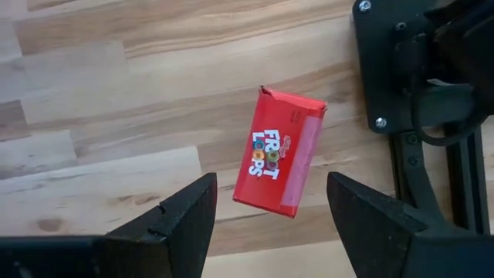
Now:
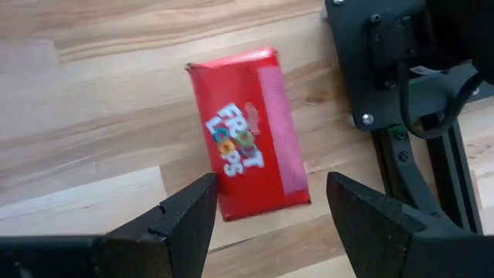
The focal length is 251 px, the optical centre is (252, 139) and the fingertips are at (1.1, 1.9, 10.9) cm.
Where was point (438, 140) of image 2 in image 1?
[455, 146]
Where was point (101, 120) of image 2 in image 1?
[154, 106]
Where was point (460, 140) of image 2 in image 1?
[479, 147]
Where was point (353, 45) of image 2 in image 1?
[376, 51]
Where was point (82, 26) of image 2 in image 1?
[143, 29]
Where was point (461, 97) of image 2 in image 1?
[483, 108]
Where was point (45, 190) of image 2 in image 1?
[114, 156]
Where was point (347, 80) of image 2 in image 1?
[366, 86]
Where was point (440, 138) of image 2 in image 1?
[456, 145]
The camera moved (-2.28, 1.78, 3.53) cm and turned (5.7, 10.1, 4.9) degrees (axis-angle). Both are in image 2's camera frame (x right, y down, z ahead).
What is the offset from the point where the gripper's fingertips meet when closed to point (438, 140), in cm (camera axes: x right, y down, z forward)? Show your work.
In image 1: (455, 146)
Lens distortion: small
Corrected for the turn = (455, 146) rotated by (-5.7, -10.1, -4.9) degrees = (392, 155)
Shift in x = 392 − 438 = -46 px
Pixels from centre = 392 − 252 = 140 px
Depth = (focal length × move right − pixels from centre × move ahead) / shift = (251 × (-2.28) − 140 × 3.53) / (-46) = (-572.28 − 494.2) / (-46) = -1066.48 / (-46) = 23.2 cm
Right of the camera ≈ 17.4 cm
Down from the camera ≈ 0.2 cm
From the fingertips = (right, down, depth) − fingertips = (17.4, 0.2, 23.2) − (1.1, 1.9, 10.9) = (16.3, -1.7, 12.3) cm
Would closing now pinch that exact spot? no
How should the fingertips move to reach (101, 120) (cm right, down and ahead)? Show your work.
In image 1: (154, 106)
Lens distortion: small
Corrected for the turn = (154, 106) rotated by (-5.7, -10.1, -4.9) degrees = (98, 141)
Shift in y = 141 − 120 = 21 px
Pixels from centre = 141 − 139 = 2 px
Depth = (focal length × move down − pixels from centre × move ahead) / shift = (251 × 1.78 − 2 × 3.53) / 21 = (446.78 − 7.06) / 21 = 439.72 / 21 = 20.9 cm
Right of the camera = (x − centre x) × depth / focal length = (101 − 252) × 20.9 / 251 = -12.6 cm
Down from the camera = (y − centre y) × depth / focal length = (120 − 139) × 20.9 / 251 = -1.6 cm
From the fingertips = (right, down, depth) − fingertips = (-12.6, -1.6, 20.9) − (1.1, 1.9, 10.9) = (-13.7, -3.5, 10.0) cm
Would closing now pinch that exact spot? no
